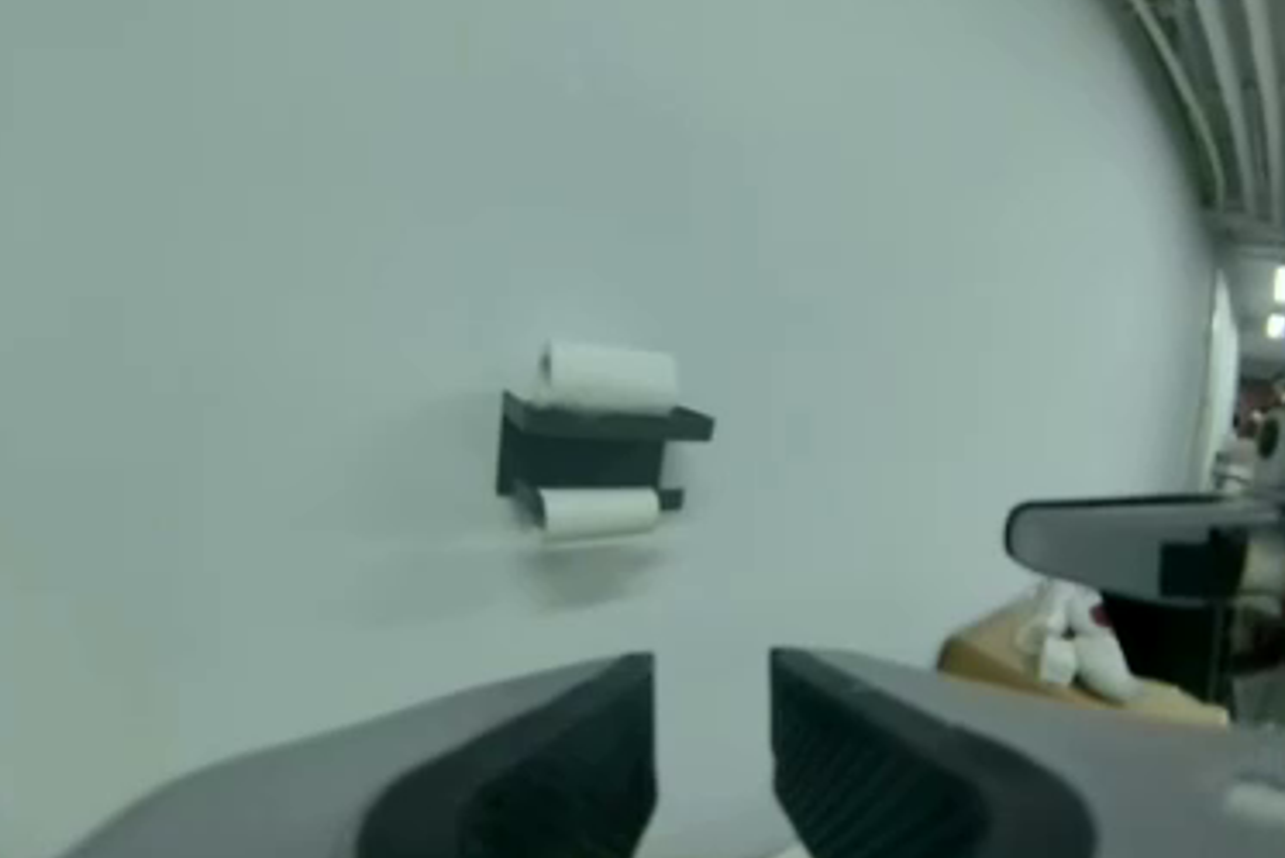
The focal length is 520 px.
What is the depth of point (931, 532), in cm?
82.7
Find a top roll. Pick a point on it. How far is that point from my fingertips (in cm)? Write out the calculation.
Where the fingertips would meet: pixel (718, 642), depth: about 11.0 cm
Top roll: pixel (604, 373), depth: about 38.4 cm
Forward = object depth - fingertip depth = 38.4 - 11.0 = 27.4 cm
Right of the fingertips: about -6.6 cm
Down from the fingertips: about -7.5 cm
Distance = sqrt(forward^2 + right^2 + down^2) = sqrt(27.4^2 + (-6.6)^2 + (-7.5)^2) = 29.2 cm
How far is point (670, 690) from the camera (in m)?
0.579
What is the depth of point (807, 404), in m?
0.623
